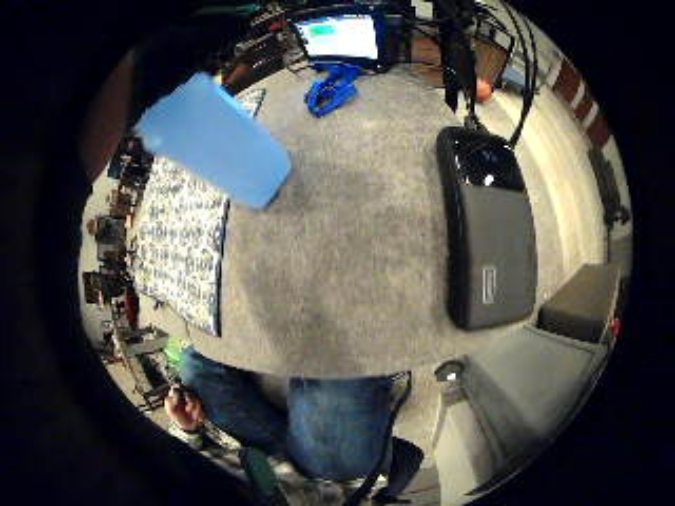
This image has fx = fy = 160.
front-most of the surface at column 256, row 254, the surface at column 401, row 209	surface at column 401, row 209
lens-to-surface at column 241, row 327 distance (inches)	5.1
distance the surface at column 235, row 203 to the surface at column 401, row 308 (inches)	7.4
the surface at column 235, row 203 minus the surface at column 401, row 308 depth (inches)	1.8
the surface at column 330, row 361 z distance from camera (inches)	4.3
